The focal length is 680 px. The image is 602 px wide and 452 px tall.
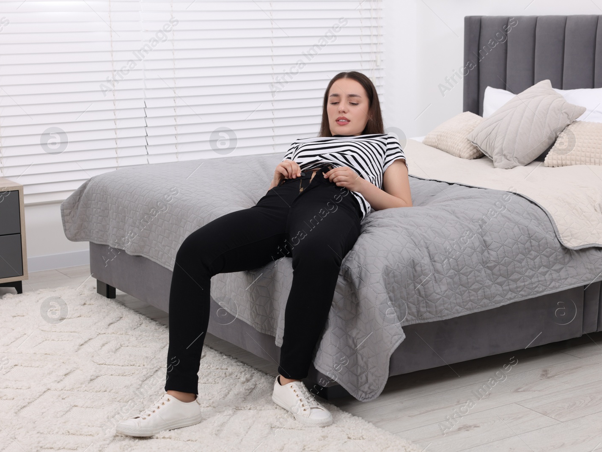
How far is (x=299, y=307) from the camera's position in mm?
1700

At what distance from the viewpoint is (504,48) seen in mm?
3680

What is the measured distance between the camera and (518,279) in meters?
1.97

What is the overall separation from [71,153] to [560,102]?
7.85 ft

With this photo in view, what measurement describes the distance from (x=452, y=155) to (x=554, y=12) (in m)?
1.00

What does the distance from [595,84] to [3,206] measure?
8.94 feet

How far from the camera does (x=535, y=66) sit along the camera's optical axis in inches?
137

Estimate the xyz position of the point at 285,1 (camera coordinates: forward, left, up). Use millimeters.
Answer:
(4118, 92, 1350)

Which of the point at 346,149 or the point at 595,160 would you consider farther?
the point at 595,160

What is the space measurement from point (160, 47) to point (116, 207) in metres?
1.46

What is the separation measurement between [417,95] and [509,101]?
1.47m

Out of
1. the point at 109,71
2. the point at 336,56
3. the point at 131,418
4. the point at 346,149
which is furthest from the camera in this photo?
the point at 336,56

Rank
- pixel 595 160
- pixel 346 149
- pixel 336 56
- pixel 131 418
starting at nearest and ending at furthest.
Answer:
pixel 131 418 < pixel 346 149 < pixel 595 160 < pixel 336 56

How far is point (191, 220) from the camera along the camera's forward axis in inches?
86.9

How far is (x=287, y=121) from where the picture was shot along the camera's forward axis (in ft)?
13.8

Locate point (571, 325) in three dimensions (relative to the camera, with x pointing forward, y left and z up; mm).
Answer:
(2180, -867, -317)

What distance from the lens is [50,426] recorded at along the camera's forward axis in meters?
1.76

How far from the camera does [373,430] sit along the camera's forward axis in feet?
5.61

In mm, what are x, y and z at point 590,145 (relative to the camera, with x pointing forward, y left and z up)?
(2691, -1146, 316)

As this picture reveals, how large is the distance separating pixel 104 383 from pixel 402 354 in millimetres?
889

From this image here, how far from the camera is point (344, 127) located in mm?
2237

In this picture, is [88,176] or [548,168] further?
[88,176]

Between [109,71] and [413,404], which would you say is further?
[109,71]
